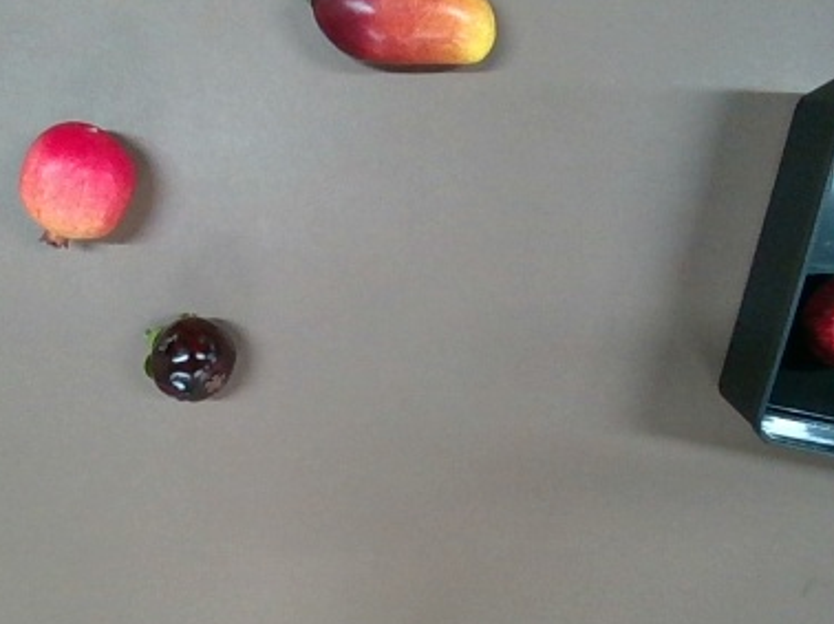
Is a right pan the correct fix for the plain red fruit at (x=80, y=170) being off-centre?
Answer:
No
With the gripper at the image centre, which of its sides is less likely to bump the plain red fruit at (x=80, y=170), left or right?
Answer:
Right
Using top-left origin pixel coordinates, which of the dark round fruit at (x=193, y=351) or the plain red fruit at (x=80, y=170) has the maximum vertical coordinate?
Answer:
The dark round fruit
